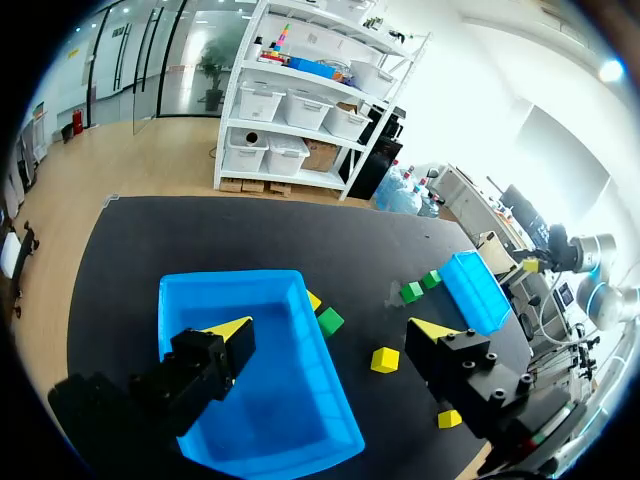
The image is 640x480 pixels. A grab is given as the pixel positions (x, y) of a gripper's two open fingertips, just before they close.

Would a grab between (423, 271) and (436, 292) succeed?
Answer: Yes

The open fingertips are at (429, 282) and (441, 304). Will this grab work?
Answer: No

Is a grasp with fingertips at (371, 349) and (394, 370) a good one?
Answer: Yes

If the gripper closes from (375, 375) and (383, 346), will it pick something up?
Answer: Yes

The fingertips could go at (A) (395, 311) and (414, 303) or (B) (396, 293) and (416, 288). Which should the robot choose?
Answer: B

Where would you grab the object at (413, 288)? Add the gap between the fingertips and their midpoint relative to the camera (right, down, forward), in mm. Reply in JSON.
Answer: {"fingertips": [[397, 280], [420, 308]], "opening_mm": 77, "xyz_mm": [160, 101, 394]}

